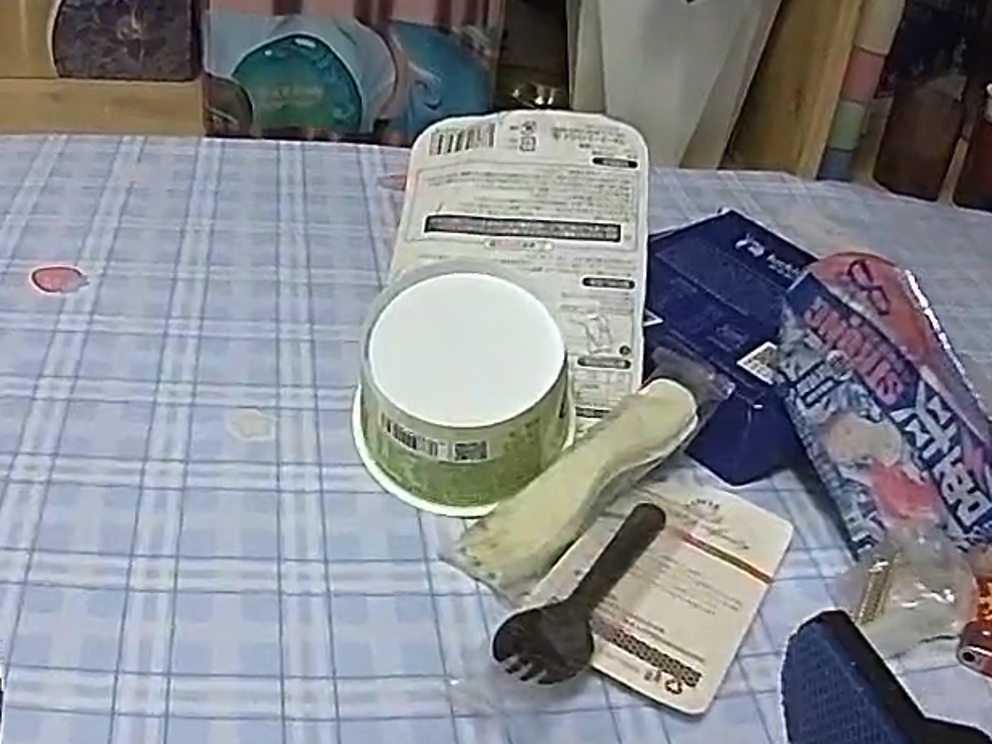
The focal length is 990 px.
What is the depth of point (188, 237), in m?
0.520
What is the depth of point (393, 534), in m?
0.351
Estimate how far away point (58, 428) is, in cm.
37.9
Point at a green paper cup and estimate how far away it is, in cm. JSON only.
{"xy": [467, 357], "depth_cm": 34.2}
